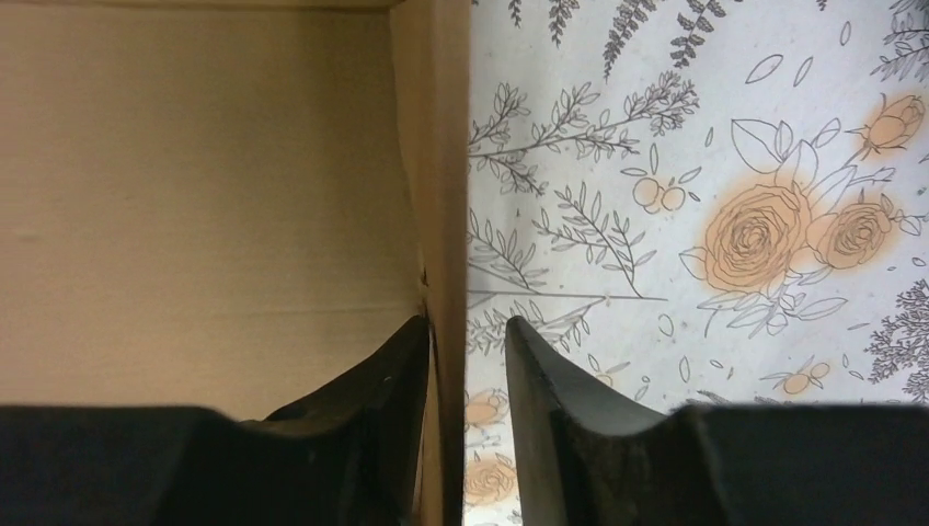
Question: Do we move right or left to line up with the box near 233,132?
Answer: left

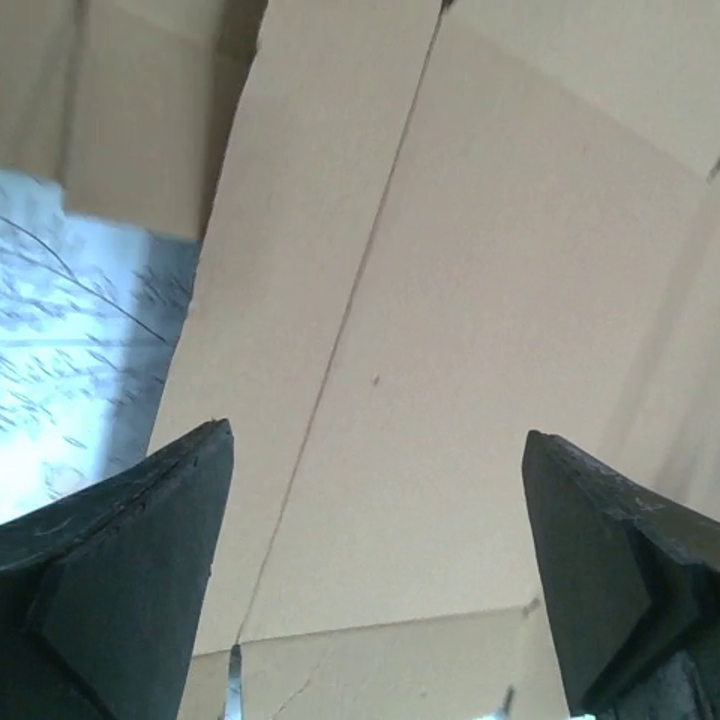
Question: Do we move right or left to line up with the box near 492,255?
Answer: right

